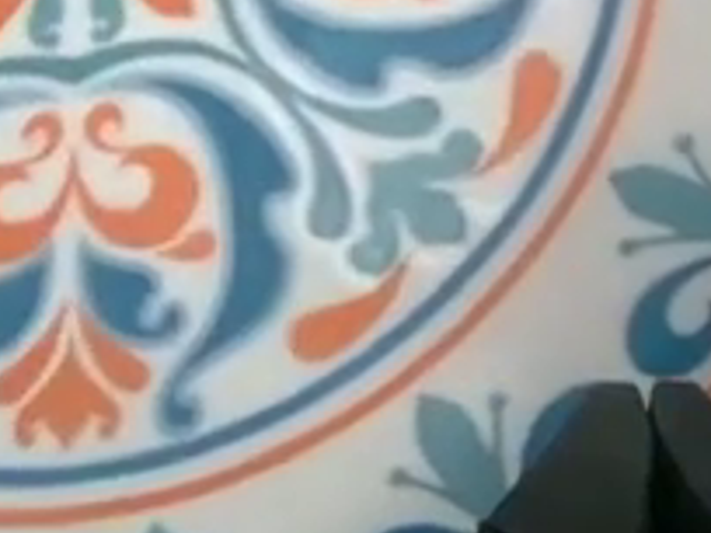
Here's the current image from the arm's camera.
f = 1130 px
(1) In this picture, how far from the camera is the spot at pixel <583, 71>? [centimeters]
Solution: 12.9 cm
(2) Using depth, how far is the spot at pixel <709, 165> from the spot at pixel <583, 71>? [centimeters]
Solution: 2.0 cm
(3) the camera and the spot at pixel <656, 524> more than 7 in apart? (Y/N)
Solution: N
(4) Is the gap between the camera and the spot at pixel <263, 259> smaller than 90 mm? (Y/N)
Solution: N
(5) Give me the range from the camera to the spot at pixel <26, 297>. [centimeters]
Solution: 14.4 cm
